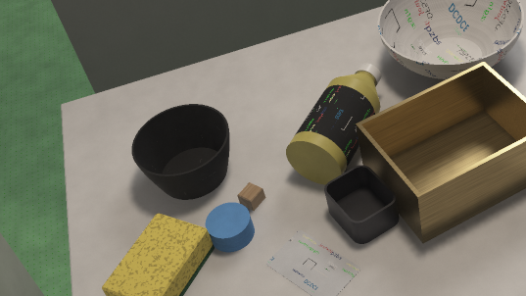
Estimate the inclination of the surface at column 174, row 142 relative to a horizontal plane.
73 degrees.
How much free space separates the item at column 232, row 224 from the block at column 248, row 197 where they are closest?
0.011 metres.
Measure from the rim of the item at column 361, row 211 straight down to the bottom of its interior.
0.033 metres.
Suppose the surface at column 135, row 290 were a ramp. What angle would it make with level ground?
0 degrees.
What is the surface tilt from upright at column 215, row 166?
13 degrees.
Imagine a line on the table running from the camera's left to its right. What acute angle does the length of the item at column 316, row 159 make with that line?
61 degrees.
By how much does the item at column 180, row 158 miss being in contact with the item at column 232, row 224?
0.036 metres.
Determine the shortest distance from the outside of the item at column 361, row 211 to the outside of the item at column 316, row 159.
0.006 metres.
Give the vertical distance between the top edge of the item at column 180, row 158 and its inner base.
0.057 metres.
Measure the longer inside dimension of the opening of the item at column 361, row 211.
0.063 metres.
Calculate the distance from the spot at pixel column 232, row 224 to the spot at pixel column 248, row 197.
0.043 metres.
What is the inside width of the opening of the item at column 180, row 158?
0.107 metres.
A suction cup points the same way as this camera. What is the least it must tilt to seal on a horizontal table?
45 degrees.
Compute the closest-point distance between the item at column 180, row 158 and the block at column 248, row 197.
0.034 metres.
